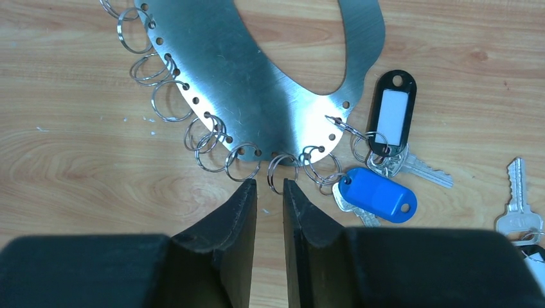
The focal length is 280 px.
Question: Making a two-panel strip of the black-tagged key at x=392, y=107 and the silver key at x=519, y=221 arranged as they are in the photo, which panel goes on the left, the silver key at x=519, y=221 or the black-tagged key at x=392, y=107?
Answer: The black-tagged key

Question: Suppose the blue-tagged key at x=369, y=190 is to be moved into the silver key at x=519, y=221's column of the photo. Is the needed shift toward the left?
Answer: No

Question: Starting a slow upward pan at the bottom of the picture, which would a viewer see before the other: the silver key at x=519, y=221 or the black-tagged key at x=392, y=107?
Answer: The silver key

